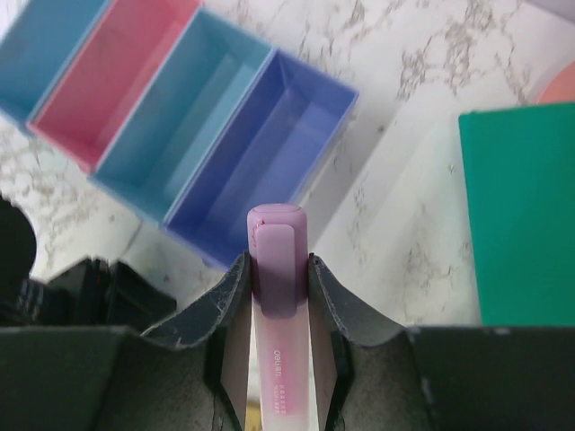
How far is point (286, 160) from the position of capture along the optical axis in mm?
332

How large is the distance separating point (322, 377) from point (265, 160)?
0.26 meters

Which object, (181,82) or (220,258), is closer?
(220,258)

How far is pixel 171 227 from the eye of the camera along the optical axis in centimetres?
26.9

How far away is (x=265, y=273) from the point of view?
13.7 cm

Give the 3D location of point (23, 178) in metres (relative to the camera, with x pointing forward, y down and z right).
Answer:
(0.371, -0.041, -0.280)

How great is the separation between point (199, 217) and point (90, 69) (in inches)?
6.41

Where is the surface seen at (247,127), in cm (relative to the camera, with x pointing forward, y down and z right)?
(30.5, -7.7, -3.3)

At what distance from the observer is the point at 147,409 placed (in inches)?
1.62

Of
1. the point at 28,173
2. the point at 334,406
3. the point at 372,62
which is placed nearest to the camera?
the point at 334,406

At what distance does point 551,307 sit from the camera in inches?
10.21

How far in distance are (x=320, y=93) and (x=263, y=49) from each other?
0.192 feet

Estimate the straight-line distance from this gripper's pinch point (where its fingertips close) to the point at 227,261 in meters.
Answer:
0.14

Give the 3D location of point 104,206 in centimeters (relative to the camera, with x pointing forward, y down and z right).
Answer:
(35.6, -1.0, -18.4)

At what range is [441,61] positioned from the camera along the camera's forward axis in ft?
1.07

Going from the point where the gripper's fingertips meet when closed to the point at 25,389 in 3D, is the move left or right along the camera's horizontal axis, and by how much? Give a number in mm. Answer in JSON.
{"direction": "left", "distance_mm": 21}

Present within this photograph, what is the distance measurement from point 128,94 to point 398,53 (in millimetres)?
274

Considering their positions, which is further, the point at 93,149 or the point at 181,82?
the point at 93,149

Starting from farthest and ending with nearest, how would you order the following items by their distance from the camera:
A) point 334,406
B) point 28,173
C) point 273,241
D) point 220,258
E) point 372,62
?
point 28,173
point 372,62
point 220,258
point 273,241
point 334,406

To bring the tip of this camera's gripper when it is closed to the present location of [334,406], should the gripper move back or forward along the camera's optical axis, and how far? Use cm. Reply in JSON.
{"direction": "back", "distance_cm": 7.9}

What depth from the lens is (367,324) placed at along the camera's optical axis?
78 millimetres

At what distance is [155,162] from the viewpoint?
347 mm

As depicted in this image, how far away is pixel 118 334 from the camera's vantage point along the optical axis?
34mm

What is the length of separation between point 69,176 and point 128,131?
0.13 metres

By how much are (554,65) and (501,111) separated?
0.293ft

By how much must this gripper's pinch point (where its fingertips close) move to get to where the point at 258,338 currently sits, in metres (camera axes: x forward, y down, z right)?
(0.002, 0.032, -0.010)

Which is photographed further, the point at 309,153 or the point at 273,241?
the point at 309,153
